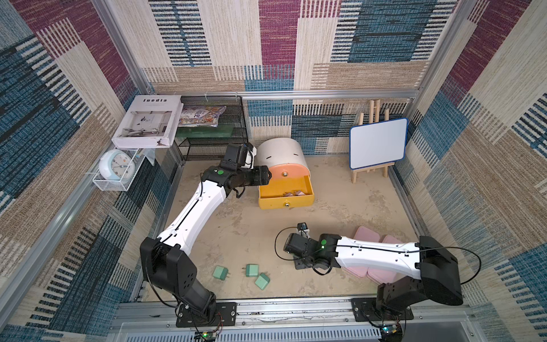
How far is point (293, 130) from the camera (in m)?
1.142
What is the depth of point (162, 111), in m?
0.802
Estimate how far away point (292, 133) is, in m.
1.158
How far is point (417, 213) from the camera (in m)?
1.025
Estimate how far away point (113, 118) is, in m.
0.765
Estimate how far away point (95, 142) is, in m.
0.688
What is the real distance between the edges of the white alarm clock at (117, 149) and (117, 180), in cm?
9.7
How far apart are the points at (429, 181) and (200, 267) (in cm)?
102.6
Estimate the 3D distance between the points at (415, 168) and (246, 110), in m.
0.854
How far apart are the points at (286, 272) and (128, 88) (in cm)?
94.8
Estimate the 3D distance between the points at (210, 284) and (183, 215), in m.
0.467
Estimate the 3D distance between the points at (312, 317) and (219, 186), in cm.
56.9
